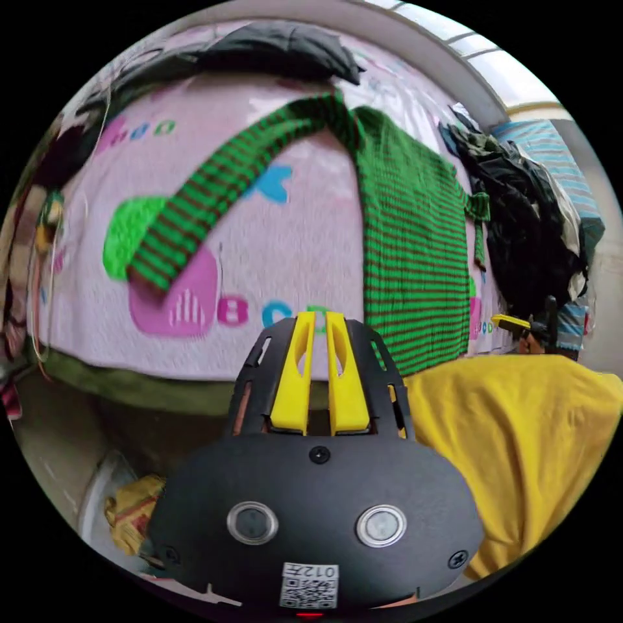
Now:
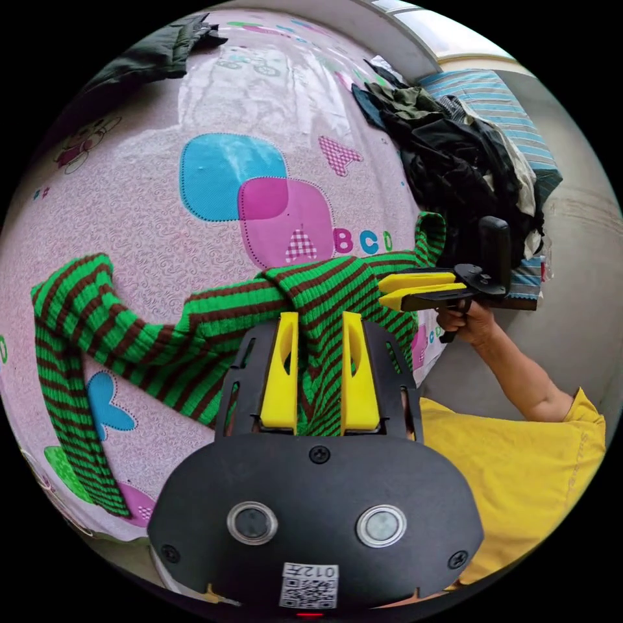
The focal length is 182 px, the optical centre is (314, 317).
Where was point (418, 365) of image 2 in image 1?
[473, 339]
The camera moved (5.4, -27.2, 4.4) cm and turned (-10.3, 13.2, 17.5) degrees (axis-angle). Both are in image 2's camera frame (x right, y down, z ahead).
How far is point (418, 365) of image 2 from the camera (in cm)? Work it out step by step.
Match in image 1: (473, 339)
Lens distortion: too large to triangulate
Estimated depth ≈ 44.2 cm
